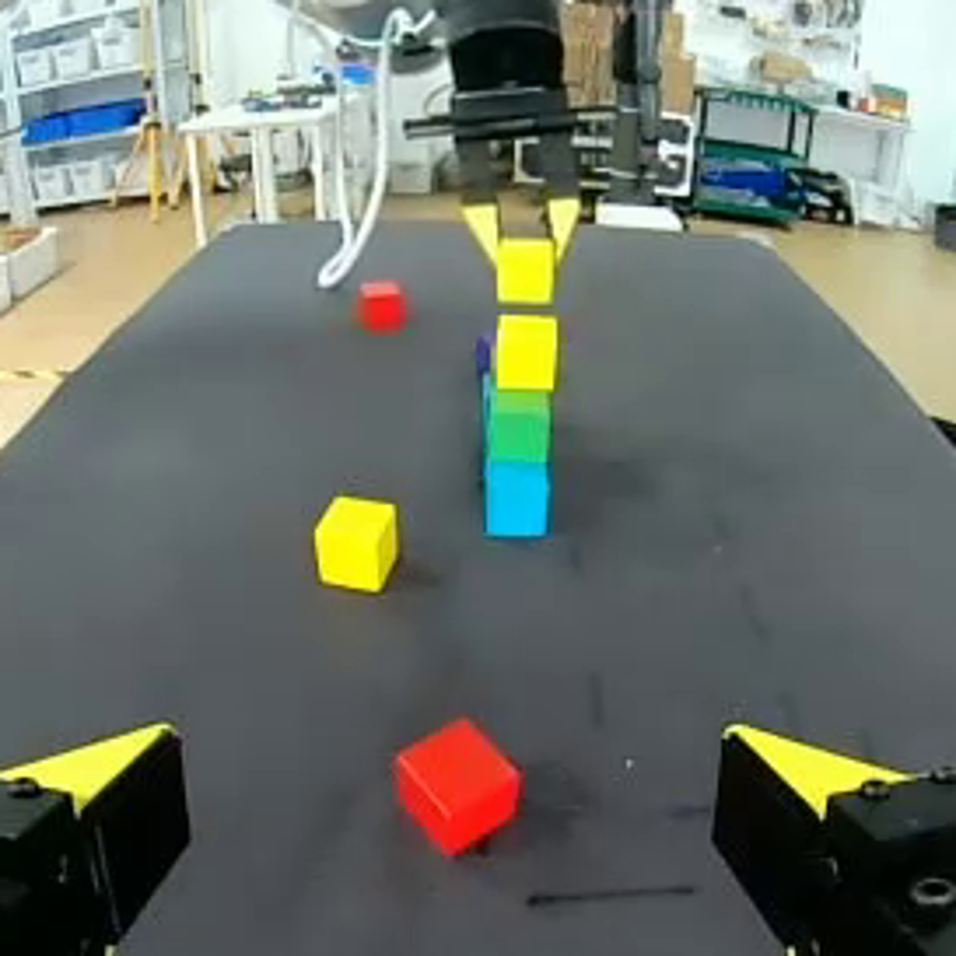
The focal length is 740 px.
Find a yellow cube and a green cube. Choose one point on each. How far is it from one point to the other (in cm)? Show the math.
Yellow cube: at (358, 537), depth ≈ 33.2 cm
Green cube: at (513, 414), depth ≈ 36.9 cm
Offset in the image plane ≈ 9.2 cm
Depth offset = 36.9 - 33.2 = 3.7 cm
Distance = sqrt(offset in the image plane^2 + depth offset^2) = sqrt(9.2^2 + 3.7^2) = 9.9 cm
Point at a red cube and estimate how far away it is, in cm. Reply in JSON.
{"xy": [460, 782], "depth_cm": 22.7}
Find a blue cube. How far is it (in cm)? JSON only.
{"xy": [513, 485], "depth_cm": 37.1}
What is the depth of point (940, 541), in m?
0.377
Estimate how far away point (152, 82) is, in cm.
368.9
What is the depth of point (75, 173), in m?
4.013
